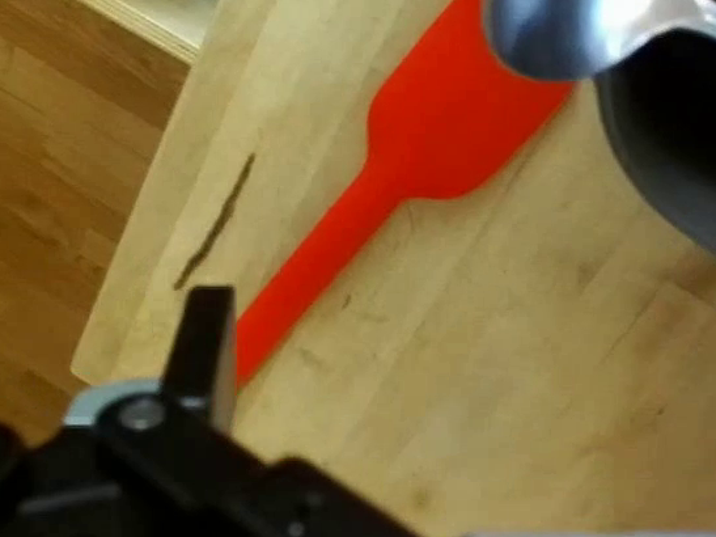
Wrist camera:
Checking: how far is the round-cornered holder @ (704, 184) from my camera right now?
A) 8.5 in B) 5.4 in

A) 8.5 in

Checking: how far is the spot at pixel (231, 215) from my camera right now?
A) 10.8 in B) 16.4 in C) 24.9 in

B) 16.4 in

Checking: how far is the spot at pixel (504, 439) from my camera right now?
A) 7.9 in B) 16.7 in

B) 16.7 in

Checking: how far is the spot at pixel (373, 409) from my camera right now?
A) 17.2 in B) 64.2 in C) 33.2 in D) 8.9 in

A) 17.2 in

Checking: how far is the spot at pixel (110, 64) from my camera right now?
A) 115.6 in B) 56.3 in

B) 56.3 in

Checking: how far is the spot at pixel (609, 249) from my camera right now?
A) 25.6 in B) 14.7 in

B) 14.7 in

